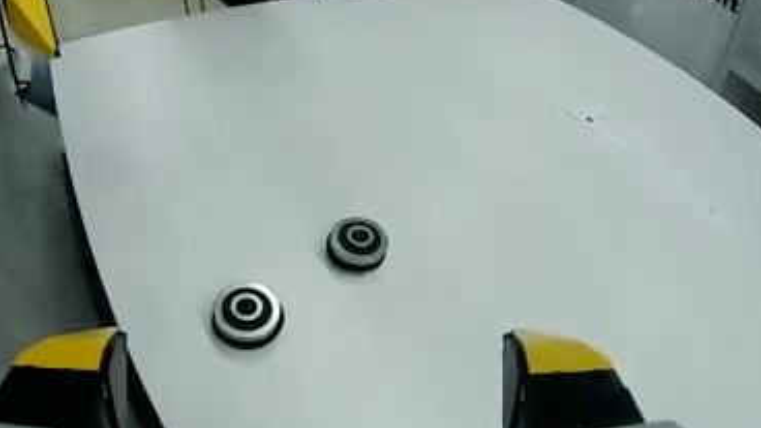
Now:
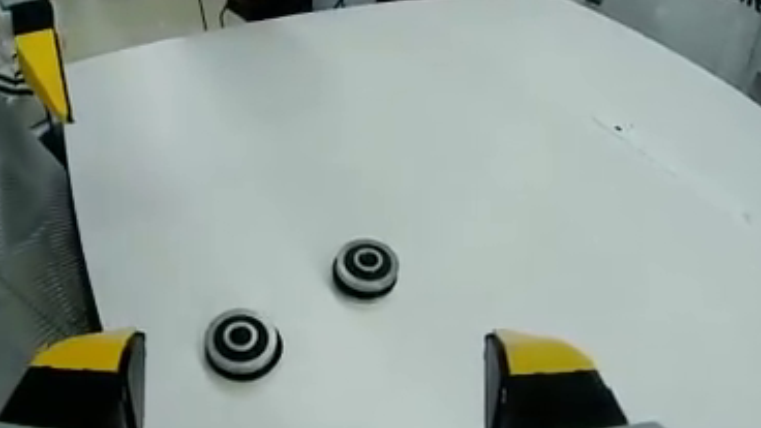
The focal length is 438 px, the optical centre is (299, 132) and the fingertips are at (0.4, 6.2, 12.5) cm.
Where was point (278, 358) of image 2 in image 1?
[280, 328]
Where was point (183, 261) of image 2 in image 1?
[182, 237]
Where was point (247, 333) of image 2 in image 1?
[252, 304]
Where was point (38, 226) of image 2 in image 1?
[37, 205]
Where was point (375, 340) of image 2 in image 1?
[369, 312]
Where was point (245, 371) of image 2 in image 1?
[251, 340]
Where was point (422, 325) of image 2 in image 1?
[414, 299]
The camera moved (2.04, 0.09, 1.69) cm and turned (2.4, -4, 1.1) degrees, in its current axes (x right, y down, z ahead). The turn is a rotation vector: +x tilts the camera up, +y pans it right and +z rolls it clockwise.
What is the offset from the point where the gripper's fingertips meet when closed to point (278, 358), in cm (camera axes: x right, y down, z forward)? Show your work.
In image 1: (280, 328)
Lens distortion: large, but it mostly cancels out here
With the camera's turn undone = (280, 328) rotated by (-2.4, 4, -1.1) degrees = (315, 350)
Shift in x = 315 − 278 = 37 px
Pixels from centre = 315 − 299 = 16 px
Depth = (focal length × move right − pixels from centre × move ahead) / shift = (438 × 2.04 − 16 × 1.69) / 37 = (893.52 − 27.04) / 37 = 866.48 / 37 = 23.4 cm
Right of the camera ≈ -1.3 cm
Down from the camera ≈ 13.4 cm
Offset = (right, down, depth) − fingertips = (-1.3, 13.4, 23.4) − (0.4, 6.2, 12.5) = (-1.7, 7.2, 10.9) cm
Between the fingers? no
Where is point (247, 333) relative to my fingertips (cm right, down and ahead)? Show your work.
In image 1: (252, 304)
Lens distortion: large, but it mostly cancels out here
With the camera's turn undone = (252, 304) rotated by (-2.4, 4, -1.1) degrees = (286, 325)
Shift in x = 286 − 247 = 39 px
Pixels from centre = 286 − 299 = -13 px
Depth = (focal length × move right − pixels from centre × move ahead) / shift = (438 × 2.04 − (-13) × 1.69) / 39 = (893.52 − (-21.97)) / 39 = 915.49 / 39 = 23.5 cm
Right of the camera ≈ -3.1 cm
Down from the camera ≈ 11.8 cm
Offset = (right, down, depth) − fingertips = (-3.1, 11.8, 23.5) − (0.4, 6.2, 12.5) = (-3.5, 5.6, 11.0) cm
Between the fingers? no
